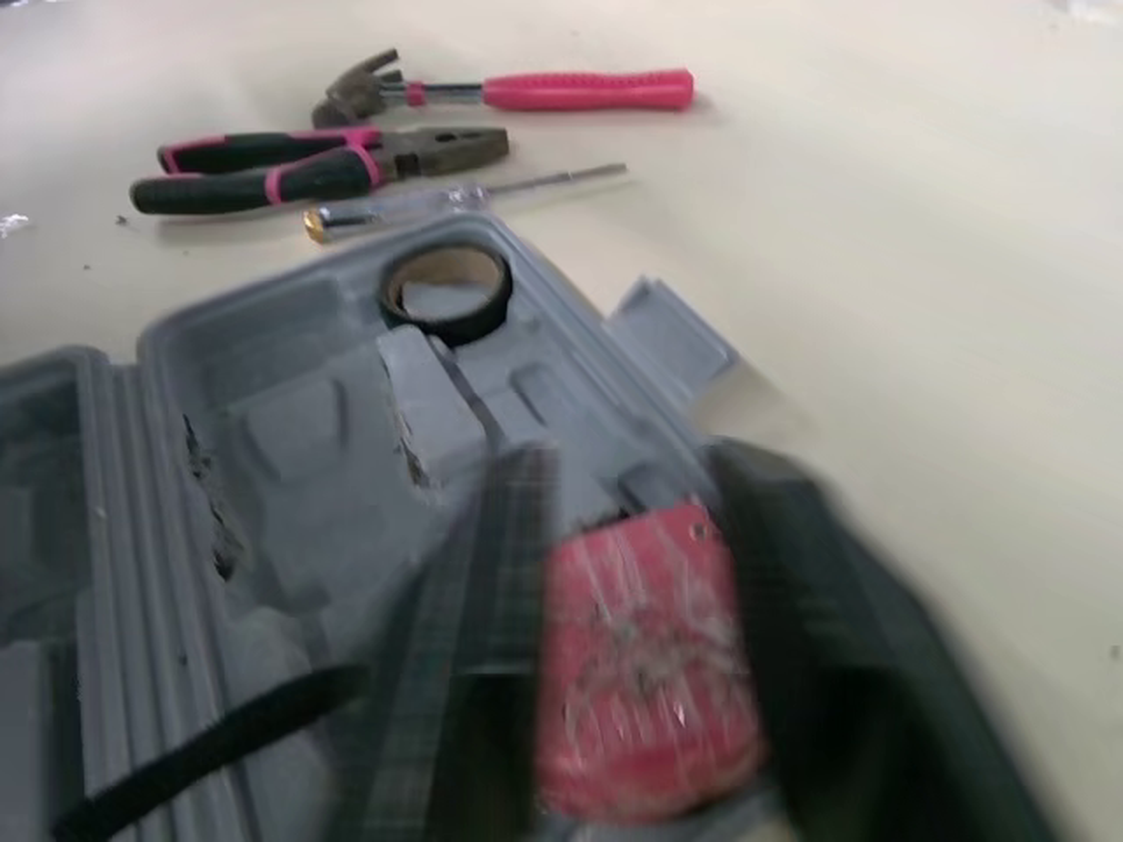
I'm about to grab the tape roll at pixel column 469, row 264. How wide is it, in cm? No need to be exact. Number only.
4
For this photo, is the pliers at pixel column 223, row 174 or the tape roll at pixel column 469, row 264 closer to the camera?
tape roll
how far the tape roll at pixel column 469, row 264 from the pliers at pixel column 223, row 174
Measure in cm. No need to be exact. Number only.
13
